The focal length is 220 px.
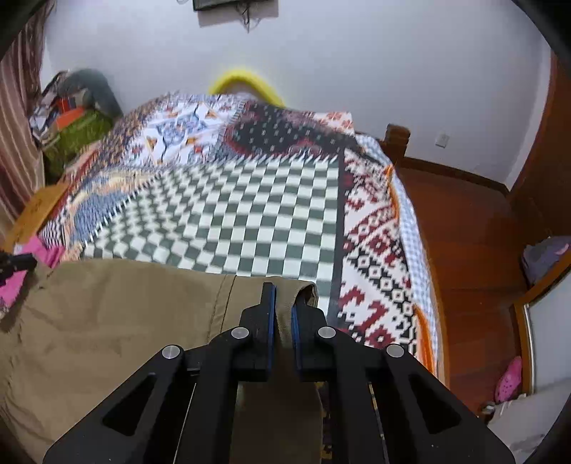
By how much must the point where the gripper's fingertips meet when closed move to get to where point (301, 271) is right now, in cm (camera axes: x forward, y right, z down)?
(5.5, 1.7, -0.7)

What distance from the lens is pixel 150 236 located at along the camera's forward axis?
8.11 inches

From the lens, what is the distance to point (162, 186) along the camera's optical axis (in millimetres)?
285

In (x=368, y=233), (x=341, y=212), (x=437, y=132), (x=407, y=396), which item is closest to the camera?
(x=407, y=396)

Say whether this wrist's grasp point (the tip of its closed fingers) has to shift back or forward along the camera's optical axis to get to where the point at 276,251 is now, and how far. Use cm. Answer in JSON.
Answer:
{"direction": "forward", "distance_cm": 6.9}

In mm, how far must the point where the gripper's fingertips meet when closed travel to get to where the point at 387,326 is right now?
81

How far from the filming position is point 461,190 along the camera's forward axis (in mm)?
1108

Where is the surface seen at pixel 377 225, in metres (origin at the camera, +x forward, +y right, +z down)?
(0.191, 0.091, -0.010)

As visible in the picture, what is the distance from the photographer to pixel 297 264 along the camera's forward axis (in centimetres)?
18.8

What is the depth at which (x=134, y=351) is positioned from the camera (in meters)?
0.121

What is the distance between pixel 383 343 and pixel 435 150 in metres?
1.516

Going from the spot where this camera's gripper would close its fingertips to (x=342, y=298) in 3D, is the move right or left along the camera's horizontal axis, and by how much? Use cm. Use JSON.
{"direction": "right", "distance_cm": 4.8}

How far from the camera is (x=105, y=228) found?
203 millimetres

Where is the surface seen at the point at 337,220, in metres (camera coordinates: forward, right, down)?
(0.206, 0.056, -0.015)

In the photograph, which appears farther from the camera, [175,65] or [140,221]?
[175,65]

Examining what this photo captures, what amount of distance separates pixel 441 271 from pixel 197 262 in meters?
1.021

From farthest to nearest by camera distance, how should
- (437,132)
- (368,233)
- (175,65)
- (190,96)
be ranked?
(437,132)
(175,65)
(190,96)
(368,233)

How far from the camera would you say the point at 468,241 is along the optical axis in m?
0.869

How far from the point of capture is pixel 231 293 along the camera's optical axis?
0.128 m

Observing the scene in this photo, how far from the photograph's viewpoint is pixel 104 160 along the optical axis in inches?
13.04

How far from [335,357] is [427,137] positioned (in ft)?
4.931

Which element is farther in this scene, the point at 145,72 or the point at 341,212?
the point at 145,72

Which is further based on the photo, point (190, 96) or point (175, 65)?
point (175, 65)

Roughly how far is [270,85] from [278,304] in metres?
1.212

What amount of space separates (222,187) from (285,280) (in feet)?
0.558

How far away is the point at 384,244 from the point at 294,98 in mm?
1142

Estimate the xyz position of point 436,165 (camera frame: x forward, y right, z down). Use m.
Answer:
(1.171, 1.078, -0.483)
